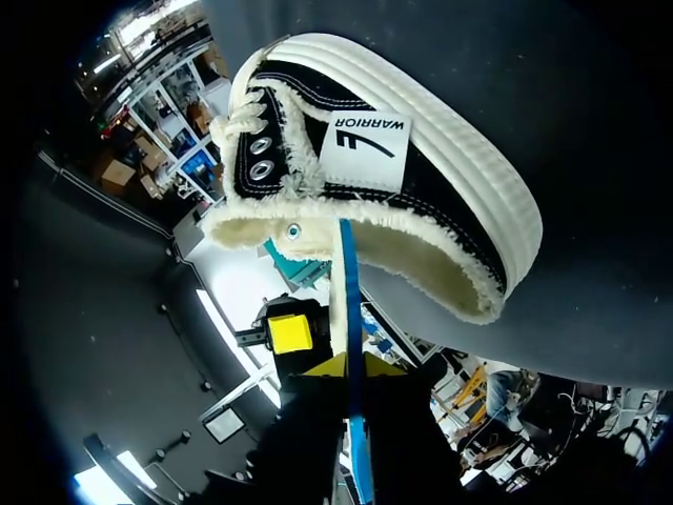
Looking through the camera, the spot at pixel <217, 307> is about 9 feet away.
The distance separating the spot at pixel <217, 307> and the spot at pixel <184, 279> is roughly 2 feet.
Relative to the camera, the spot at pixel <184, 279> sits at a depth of 8 feet.
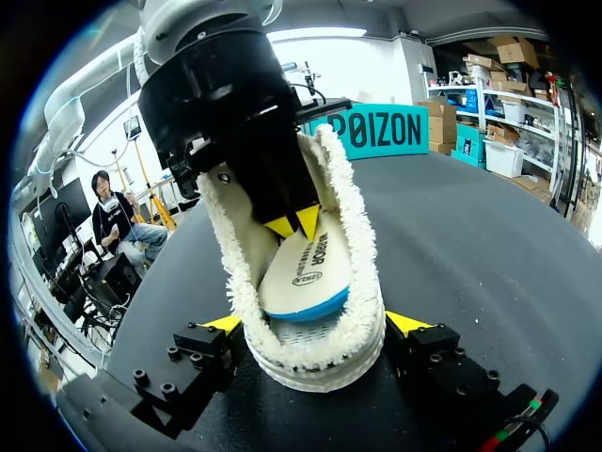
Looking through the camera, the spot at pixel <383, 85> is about 8 feet away.
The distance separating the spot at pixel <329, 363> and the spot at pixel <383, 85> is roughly 12 feet.
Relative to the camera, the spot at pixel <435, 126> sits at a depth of 5 feet.
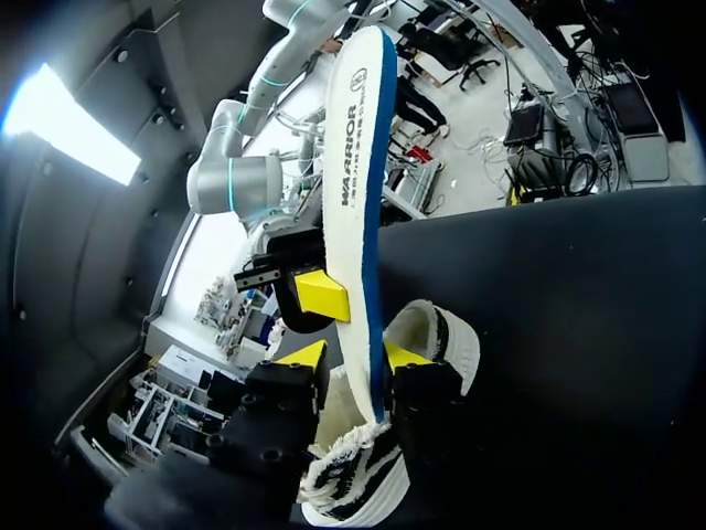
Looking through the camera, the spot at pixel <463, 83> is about 7 feet away.
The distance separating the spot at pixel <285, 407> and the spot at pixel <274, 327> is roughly 5 feet.
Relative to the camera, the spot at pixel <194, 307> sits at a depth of 13 feet.
